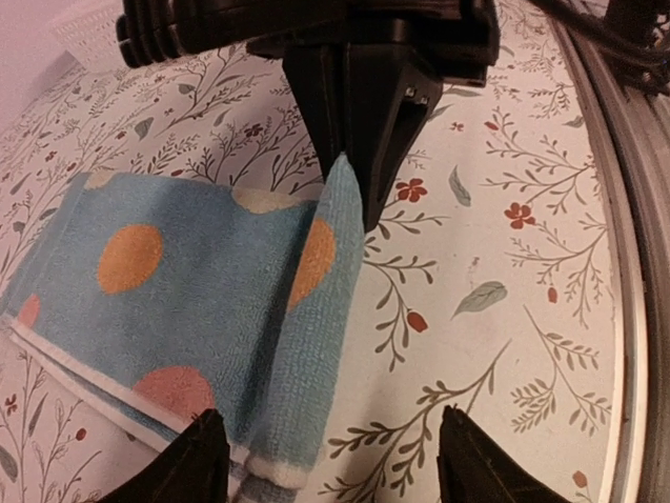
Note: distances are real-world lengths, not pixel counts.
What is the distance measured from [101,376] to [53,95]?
1.584 ft

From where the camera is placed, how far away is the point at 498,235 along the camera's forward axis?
17.4 cm

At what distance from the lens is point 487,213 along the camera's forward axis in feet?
0.60

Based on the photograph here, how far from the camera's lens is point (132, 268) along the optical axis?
0.562 ft

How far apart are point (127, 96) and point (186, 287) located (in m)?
0.28

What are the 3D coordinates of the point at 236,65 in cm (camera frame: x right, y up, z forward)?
(-9.6, 18.1, 31.0)

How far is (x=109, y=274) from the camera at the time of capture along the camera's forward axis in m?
0.17

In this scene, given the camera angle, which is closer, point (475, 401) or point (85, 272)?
point (475, 401)

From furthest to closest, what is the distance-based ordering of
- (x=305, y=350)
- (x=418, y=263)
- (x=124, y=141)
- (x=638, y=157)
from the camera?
1. (x=124, y=141)
2. (x=638, y=157)
3. (x=418, y=263)
4. (x=305, y=350)

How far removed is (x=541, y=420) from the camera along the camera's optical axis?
12.2 cm

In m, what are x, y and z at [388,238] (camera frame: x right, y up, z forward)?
(0.027, 0.007, 0.180)

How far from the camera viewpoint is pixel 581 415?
119 mm

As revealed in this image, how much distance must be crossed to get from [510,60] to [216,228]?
295mm

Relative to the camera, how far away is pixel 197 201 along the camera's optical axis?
0.19m

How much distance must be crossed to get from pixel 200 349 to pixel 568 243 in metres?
0.19

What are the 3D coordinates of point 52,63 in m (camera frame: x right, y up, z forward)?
(-0.459, 0.303, 0.400)

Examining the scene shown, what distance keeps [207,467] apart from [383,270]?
0.386 ft

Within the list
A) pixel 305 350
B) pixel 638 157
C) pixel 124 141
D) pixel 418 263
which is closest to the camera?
pixel 305 350

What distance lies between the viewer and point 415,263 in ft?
0.56

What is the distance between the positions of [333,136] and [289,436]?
0.11 m

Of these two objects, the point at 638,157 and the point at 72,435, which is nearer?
the point at 72,435

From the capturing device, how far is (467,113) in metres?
0.23

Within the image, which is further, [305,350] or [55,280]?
[55,280]
